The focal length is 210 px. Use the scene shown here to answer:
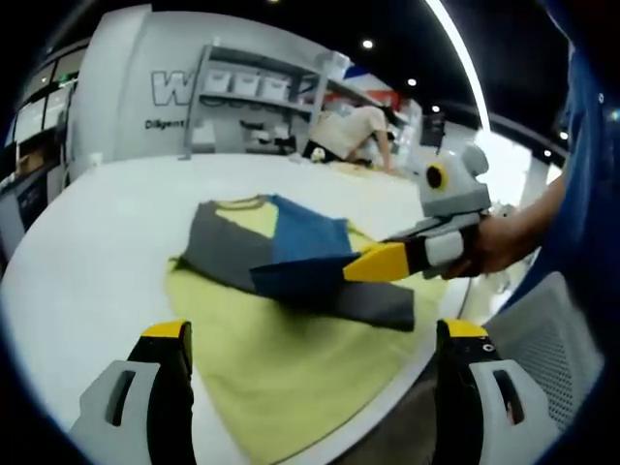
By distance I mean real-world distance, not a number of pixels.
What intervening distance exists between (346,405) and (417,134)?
5801 millimetres

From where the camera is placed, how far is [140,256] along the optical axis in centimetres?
21.2

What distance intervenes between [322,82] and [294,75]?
56.9 cm

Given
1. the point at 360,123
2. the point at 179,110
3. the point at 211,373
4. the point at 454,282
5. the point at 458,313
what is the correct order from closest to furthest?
the point at 211,373
the point at 458,313
the point at 454,282
the point at 360,123
the point at 179,110

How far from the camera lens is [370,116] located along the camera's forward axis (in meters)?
1.477

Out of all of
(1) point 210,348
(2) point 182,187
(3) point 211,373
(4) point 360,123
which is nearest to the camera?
(3) point 211,373

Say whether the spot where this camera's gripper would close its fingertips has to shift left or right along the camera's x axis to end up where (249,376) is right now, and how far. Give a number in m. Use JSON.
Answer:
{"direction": "left", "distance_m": 0.051}

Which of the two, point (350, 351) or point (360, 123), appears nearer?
point (350, 351)

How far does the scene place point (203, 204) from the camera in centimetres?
37.5

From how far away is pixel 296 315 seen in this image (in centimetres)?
20.7

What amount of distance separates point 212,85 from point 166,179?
1.774m

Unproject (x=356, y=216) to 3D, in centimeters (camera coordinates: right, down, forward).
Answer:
(11.0, -4.1, 52.5)

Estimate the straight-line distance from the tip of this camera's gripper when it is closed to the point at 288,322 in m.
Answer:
0.086

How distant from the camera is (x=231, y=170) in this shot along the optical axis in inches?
27.36

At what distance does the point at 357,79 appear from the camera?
10.635 feet

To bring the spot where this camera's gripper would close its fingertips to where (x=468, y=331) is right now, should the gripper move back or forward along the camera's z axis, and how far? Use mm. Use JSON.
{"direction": "back", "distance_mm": 44}

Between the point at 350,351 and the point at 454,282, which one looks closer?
the point at 350,351

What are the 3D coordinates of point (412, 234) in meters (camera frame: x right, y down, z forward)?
(0.095, 0.003, 0.185)

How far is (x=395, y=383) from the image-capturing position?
14.5 centimetres

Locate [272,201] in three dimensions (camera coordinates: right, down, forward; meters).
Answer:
(-0.098, -0.071, 0.472)

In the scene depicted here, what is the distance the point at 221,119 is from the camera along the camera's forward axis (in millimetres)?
2212

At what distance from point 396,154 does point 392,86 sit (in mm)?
1713

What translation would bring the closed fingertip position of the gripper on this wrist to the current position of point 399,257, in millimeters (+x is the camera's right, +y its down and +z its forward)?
(63, -33, 14)

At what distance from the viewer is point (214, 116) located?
2.134m

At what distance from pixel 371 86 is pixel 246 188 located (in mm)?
4453

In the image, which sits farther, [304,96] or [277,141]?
[304,96]

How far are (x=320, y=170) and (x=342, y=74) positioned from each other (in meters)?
2.398
